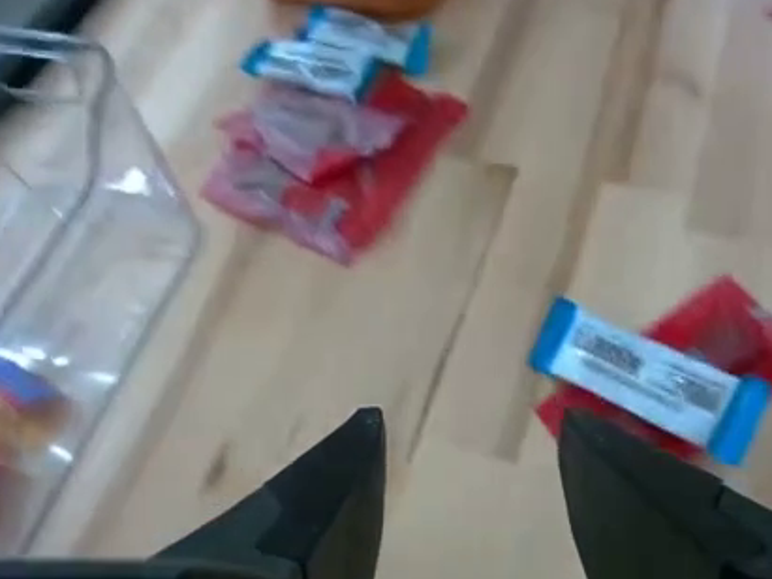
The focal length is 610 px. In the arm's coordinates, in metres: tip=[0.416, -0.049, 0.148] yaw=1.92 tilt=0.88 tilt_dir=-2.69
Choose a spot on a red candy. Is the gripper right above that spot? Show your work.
Red candy: pixel (720, 329)
Where the gripper would land: (493, 567)
Offset right in the image ≈ 0.103 m
Offset up in the image ≈ 0.091 m
Image right, in the arm's axes = (cos(yaw), sin(yaw)) = (cos(1.92), sin(1.92)) = (-0.342, 0.940)
Image up, in the arm's axes = (-sin(yaw), cos(yaw)) = (-0.940, -0.342)
Move = offset right · image right + offset up · image up = 0.103 · (-0.342, 0.940) + 0.091 · (-0.940, -0.342) = (-0.121, 0.066) m
New position = tip + move = (0.416, -0.049) + (-0.121, 0.066) = (0.295, 0.017) m
Distance to move = √((-0.121)² + 0.066²) = 0.138 m
Lined up (within 0.02 m)? 0.138 ≥ 0.02, so no
